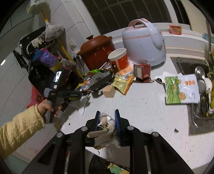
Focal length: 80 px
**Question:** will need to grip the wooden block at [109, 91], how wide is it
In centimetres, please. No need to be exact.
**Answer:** Approximately 5 cm

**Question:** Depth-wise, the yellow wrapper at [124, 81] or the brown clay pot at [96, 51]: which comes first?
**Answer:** The yellow wrapper

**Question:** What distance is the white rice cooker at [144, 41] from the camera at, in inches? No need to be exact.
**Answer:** Approximately 10 in

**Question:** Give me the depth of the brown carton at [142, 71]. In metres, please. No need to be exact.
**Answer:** Approximately 0.28 m

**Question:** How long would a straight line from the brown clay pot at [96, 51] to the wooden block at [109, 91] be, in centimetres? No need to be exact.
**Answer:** Approximately 23 cm

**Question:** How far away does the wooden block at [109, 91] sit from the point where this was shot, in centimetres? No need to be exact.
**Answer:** Approximately 30 cm

